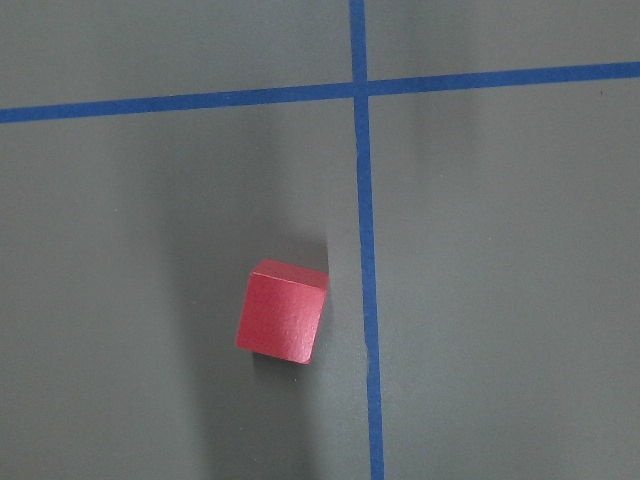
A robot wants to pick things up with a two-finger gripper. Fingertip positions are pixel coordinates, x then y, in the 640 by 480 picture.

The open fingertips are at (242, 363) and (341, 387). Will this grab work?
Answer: No

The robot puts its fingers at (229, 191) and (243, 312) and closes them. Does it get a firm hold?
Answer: No

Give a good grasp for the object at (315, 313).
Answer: [[236, 293], [335, 318]]

